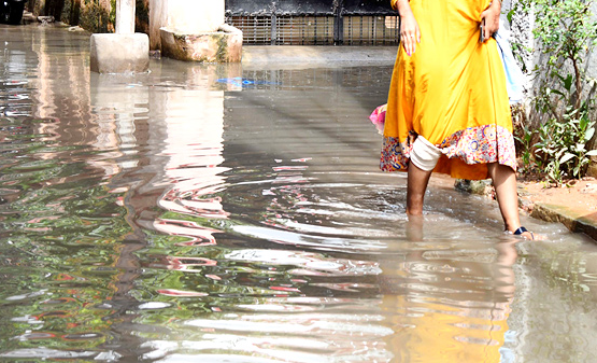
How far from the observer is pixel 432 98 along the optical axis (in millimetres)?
5852

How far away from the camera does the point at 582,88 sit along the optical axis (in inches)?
275

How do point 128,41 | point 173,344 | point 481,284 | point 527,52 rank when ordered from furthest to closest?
point 128,41 > point 527,52 > point 481,284 > point 173,344

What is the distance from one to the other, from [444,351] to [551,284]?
1044 millimetres

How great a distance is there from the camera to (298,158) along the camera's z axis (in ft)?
25.5

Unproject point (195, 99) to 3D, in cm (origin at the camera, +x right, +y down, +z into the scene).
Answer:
(-86, -68, 1044)

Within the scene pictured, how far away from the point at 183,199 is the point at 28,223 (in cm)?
89

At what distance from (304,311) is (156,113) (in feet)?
16.7

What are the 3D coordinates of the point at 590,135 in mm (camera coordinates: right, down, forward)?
(1609, -255, 6777)

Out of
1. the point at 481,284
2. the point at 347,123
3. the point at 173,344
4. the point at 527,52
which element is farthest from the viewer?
the point at 347,123

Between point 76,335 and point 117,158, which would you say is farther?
point 117,158

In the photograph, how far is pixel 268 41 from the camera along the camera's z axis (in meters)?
15.0

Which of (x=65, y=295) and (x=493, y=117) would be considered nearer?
(x=65, y=295)

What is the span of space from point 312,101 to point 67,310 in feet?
19.3

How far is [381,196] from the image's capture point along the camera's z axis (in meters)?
6.73

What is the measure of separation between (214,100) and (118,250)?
4.92 m

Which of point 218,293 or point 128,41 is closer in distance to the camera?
point 218,293

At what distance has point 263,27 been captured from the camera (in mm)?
15161

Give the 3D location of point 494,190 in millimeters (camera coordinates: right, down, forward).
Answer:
(1029, 45, 6485)

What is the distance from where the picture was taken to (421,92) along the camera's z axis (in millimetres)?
5870

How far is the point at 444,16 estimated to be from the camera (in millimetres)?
5809

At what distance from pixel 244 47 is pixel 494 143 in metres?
8.82

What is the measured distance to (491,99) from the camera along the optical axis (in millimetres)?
5898
